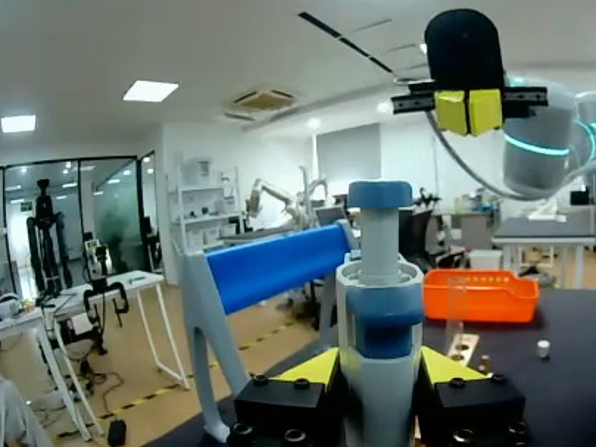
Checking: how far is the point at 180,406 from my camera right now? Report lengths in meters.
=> 1.569
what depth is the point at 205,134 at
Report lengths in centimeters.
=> 507.2
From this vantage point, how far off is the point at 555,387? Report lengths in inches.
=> 11.9
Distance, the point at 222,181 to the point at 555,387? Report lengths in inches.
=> 205.9
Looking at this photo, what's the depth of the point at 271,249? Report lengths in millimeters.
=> 386
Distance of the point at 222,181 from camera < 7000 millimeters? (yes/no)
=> Yes
